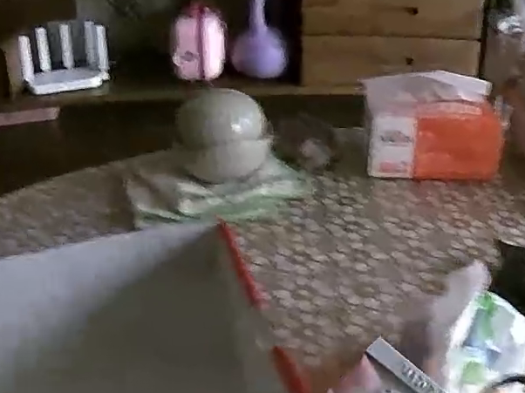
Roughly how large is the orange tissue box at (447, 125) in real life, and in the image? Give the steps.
Actual span ≈ 13.4 cm
Opposite edges: (366, 125), (502, 125)
Apparent span = 502 - 366 = 136 px
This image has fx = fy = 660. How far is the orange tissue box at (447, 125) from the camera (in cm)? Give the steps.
Distance = focal length * actual span / apparent span = 660 * 13.4 / 136 = 65.0 cm
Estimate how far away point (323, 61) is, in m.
1.717
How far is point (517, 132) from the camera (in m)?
0.666
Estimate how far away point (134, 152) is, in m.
1.761
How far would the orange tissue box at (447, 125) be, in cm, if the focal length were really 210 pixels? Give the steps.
Distance = focal length * actual span / apparent span = 210 * 13.4 / 136 = 20.7 cm
